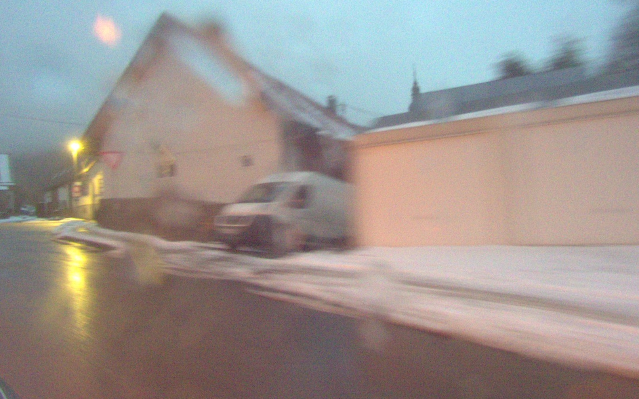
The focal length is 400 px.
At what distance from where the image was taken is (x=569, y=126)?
688 cm

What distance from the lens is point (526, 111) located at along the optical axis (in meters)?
7.08

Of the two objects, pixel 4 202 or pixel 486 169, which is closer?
pixel 486 169

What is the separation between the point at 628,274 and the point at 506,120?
3.10 meters

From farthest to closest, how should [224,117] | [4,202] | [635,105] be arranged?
[4,202]
[224,117]
[635,105]

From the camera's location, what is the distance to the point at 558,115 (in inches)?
273

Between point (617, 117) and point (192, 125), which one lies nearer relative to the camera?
point (617, 117)

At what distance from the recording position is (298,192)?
1063 cm

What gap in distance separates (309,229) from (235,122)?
22.6 feet

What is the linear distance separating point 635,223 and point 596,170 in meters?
0.99

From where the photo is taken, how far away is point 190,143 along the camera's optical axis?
16781mm

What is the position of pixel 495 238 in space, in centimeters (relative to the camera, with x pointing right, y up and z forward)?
(322, -70, 734)

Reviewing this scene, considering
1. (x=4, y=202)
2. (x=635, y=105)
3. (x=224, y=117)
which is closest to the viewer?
(x=635, y=105)

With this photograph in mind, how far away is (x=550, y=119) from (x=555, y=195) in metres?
1.29

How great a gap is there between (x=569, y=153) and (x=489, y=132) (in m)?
1.33

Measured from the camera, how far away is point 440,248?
301 inches

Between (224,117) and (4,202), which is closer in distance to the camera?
(224,117)

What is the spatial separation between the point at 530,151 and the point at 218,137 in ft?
40.1

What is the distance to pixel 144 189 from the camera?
58.1ft

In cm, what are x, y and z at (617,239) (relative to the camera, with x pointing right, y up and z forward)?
(490, -64, 662)

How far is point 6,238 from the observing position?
1380 cm

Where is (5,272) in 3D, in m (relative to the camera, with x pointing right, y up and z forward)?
(-5.98, -1.34, 7.43)

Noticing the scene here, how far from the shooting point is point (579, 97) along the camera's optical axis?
6.74 metres
